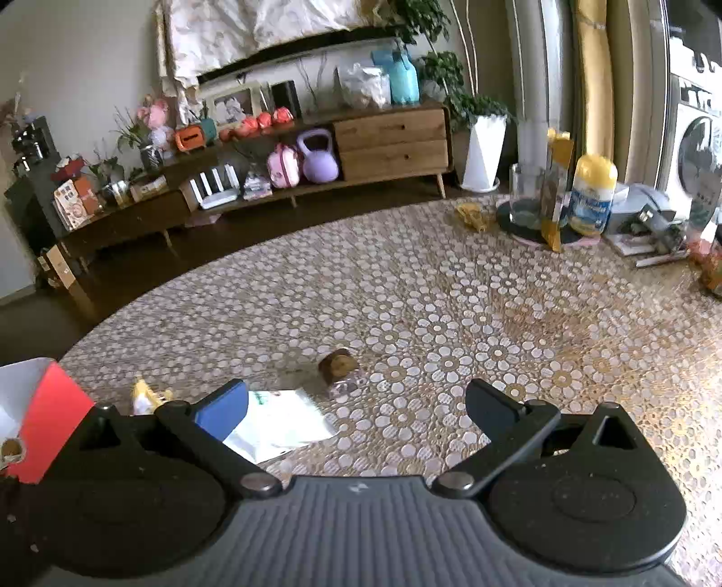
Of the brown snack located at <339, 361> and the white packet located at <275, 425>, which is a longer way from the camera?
The brown snack
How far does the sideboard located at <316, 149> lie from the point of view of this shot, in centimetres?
About 148 cm
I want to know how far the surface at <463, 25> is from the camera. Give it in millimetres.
About 1102 mm
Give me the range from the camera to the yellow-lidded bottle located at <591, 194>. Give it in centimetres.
About 34 cm
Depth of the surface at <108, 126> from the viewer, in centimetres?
About 150 cm
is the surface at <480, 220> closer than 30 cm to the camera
No
